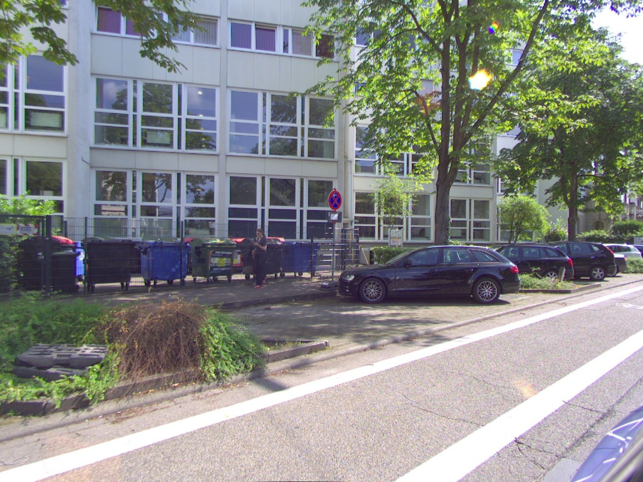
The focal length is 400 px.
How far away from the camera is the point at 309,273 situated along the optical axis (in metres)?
16.3

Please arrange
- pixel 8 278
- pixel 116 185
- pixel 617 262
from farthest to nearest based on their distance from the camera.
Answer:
pixel 116 185, pixel 617 262, pixel 8 278

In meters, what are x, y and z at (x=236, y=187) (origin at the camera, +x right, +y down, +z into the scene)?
(-4.69, -2.87, 21.84)

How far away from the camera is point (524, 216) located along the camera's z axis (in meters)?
29.1

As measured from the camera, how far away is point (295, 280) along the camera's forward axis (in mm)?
13938

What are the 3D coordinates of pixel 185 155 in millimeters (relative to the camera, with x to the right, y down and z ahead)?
(-5859, -3556, 16848)

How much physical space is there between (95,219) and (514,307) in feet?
51.4

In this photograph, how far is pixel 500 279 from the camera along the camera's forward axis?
10.3 metres

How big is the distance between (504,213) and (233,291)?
25.5 metres

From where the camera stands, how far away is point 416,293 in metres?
10.1

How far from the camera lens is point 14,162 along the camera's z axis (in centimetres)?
1516

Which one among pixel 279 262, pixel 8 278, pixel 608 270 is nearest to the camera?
pixel 8 278

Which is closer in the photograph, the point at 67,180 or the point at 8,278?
the point at 8,278

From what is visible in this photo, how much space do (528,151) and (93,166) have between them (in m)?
22.2

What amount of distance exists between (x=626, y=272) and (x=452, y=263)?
15.5 m

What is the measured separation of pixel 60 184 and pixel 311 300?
10.4 m

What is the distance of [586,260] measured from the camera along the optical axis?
1670cm

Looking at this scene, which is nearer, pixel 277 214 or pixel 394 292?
pixel 394 292

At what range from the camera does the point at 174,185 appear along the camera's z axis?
16778 millimetres

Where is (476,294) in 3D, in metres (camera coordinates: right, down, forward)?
(3.80, 1.28, 10.11)

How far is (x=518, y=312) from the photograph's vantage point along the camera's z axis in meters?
8.88

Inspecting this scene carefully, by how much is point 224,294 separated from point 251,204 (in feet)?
39.2

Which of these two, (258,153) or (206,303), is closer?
(206,303)
